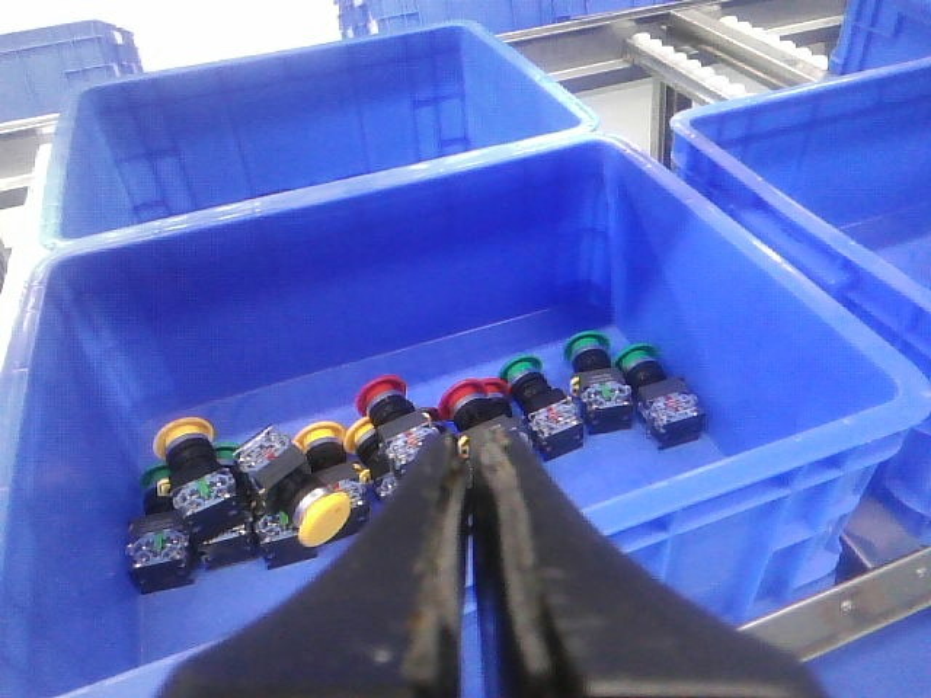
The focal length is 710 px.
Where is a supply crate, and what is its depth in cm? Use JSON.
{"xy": [169, 144], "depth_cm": 75.7}
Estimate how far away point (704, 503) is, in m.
0.31
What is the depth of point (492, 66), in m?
0.73
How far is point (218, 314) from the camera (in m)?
0.53
